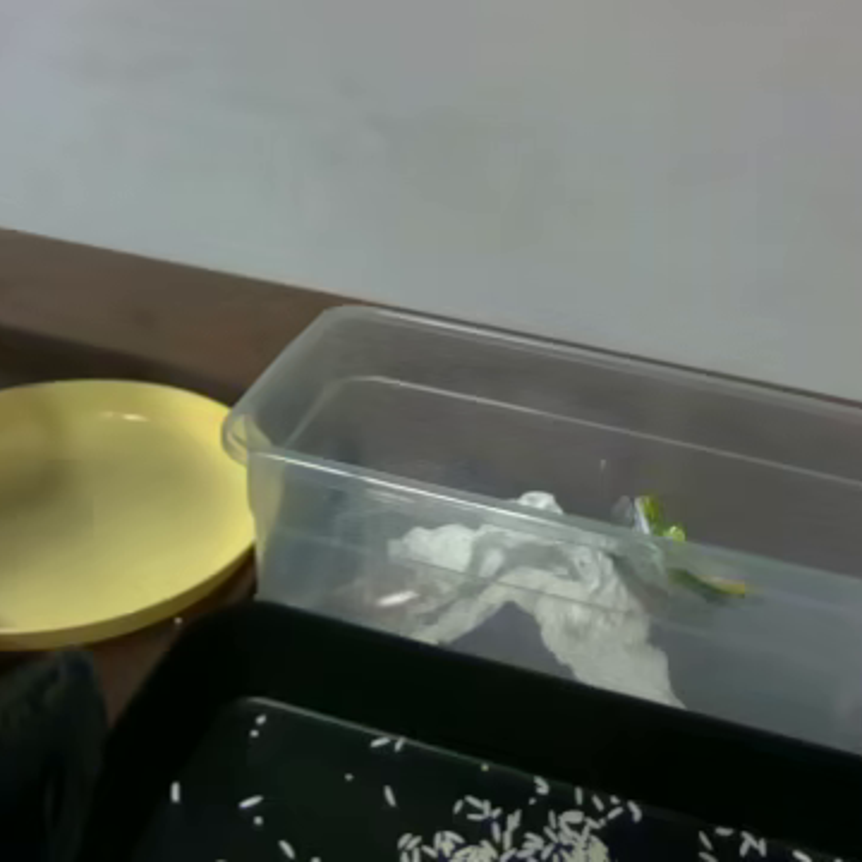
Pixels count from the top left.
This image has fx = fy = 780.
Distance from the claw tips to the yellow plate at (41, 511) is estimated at 0.323 metres.
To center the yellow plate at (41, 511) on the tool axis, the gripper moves 0.197 metres to the left and 0.110 metres down.
